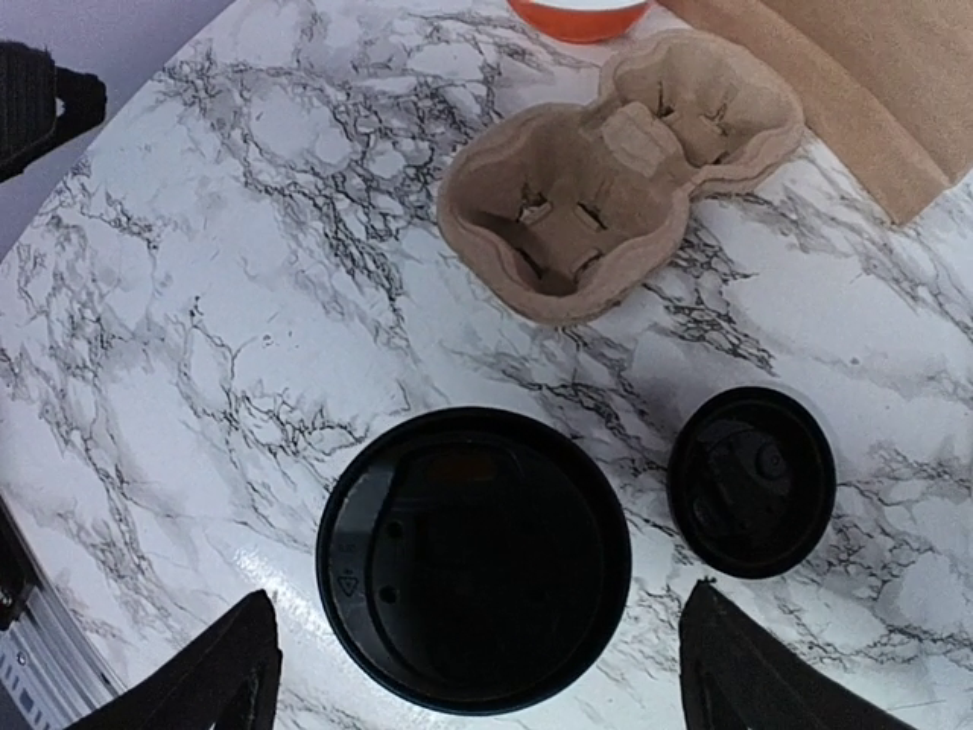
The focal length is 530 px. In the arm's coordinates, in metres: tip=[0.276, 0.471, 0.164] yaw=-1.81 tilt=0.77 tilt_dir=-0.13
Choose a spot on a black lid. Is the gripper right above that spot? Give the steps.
Black lid: pixel (475, 554)
Where the gripper would land: (491, 604)
Offset right in the picture ≈ -0.003 m
Offset up in the picture ≈ 0.014 m
Picture right, in the arm's axes = (cos(yaw), sin(yaw)) = (cos(-1.81), sin(-1.81)) = (-0.237, -0.972)
Picture up, in the arm's axes = (-sin(yaw), cos(yaw)) = (0.972, -0.237)
Move = offset right × picture right + offset up × picture up = -0.003 × (-0.237, -0.972) + 0.014 × (0.972, -0.237) = (0.014, 0.000) m
Goal = tip + move = (0.276, 0.471) + (0.014, 0.000) = (0.290, 0.471) m
Length of the move = √(0.014² + 0.000²) = 0.014 m
Lined up (within 0.02 m)? 0.014 < 0.02, so yes
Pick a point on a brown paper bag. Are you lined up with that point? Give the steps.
Brown paper bag: pixel (879, 69)
Where the gripper would land: (491, 604)
Offset right in the picture ≈ 0.225 m
Offset up in the picture ≈ 0.236 m
Picture right, in the arm's axes = (cos(yaw), sin(yaw)) = (cos(-1.81), sin(-1.81)) = (-0.237, -0.972)
Picture up, in the arm's axes = (-sin(yaw), cos(yaw)) = (0.972, -0.237)
Move = offset right × picture right + offset up × picture up = 0.225 × (-0.237, -0.972) + 0.236 × (0.972, -0.237) = (0.176, -0.275) m
Goal = tip + move = (0.276, 0.471) + (0.176, -0.275) = (0.452, 0.196) m
Length of the move = √(0.176² + (-0.275)²) = 0.326 m
Lined up (within 0.02 m)? 0.326 ≥ 0.02, so no
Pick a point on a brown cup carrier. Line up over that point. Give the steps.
Brown cup carrier: pixel (566, 204)
Where the gripper would land: (491, 604)
Offset right in the picture ≈ 0.037 m
Offset up in the picture ≈ 0.183 m
Picture right, in the arm's axes = (cos(yaw), sin(yaw)) = (cos(-1.81), sin(-1.81)) = (-0.237, -0.972)
Picture up, in the arm's axes = (-sin(yaw), cos(yaw)) = (0.972, -0.237)
Move = offset right × picture right + offset up × picture up = 0.037 × (-0.237, -0.972) + 0.183 × (0.972, -0.237) = (0.169, -0.079) m
Goal = tip + move = (0.276, 0.471) + (0.169, -0.079) = (0.445, 0.392) m
Length of the move = √(0.169² + (-0.079)²) = 0.187 m
Lined up before the move (within 0.02 m)? 0.187 ≥ 0.02, so no
